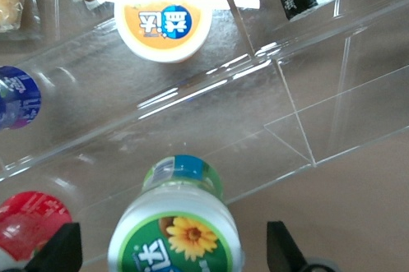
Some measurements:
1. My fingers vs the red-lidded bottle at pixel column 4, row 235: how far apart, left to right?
It's 3.2 in to the left.
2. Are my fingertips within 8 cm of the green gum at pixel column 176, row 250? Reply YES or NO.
YES
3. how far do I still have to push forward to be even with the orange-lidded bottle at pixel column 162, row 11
It's 1.3 in.
